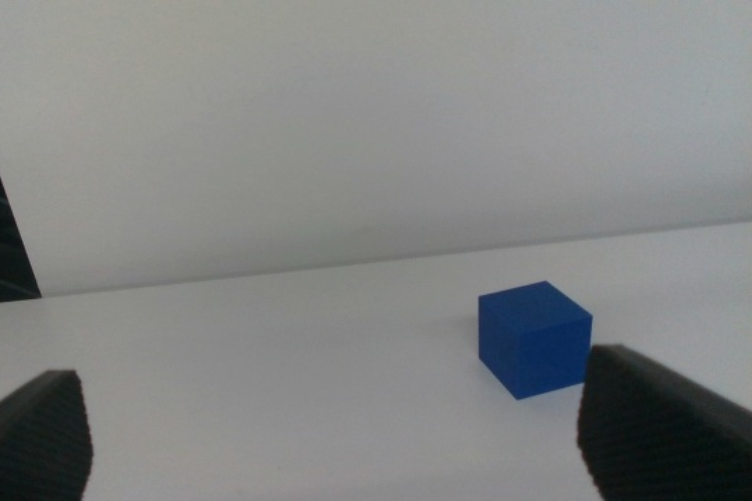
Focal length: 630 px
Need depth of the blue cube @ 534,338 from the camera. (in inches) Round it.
15 inches.
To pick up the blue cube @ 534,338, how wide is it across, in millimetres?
75 millimetres.
